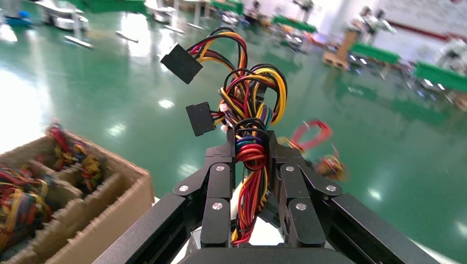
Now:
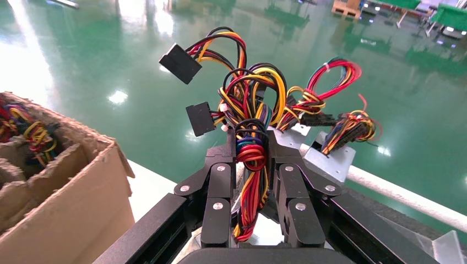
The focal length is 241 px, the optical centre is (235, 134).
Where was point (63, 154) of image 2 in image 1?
[107, 180]
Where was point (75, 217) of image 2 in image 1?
[118, 231]
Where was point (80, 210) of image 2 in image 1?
[122, 225]
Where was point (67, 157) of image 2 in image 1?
[111, 182]
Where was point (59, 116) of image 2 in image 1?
[105, 151]
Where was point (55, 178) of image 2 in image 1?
[102, 199]
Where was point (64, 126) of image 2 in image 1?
[109, 159]
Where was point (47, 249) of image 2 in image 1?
[97, 254]
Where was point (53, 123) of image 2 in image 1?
[101, 156]
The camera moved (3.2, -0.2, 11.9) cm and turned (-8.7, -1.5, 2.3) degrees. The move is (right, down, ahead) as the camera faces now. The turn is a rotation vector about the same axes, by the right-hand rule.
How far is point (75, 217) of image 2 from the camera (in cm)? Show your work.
Match in image 1: (118, 231)
Lens distortion: small
Corrected for the turn = (118, 231) rotated by (8.7, 1.5, -2.3) degrees = (134, 194)
Disparity in x = 134 - 75 = 59 px
Pixels from centre = 134 - 235 = -101 px
Depth = (focal length * move right - pixels from centre * move ahead) / disparity = (241 * 3.2 - (-101) * 11.9) / 59 = (771.2 - (-1201.9)) / 59 = 1973.1 / 59 = 33.4 cm
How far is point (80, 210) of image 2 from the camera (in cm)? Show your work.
Match in image 1: (122, 225)
Lens distortion: small
Corrected for the turn = (122, 225) rotated by (8.7, 1.5, -2.3) degrees = (137, 188)
Disparity in x = 137 - 80 = 57 px
Pixels from centre = 137 - 235 = -98 px
Depth = (focal length * move right - pixels from centre * move ahead) / disparity = (241 * 3.2 - (-98) * 11.9) / 57 = (771.2 - (-1166.2)) / 57 = 1937.4 / 57 = 34.0 cm
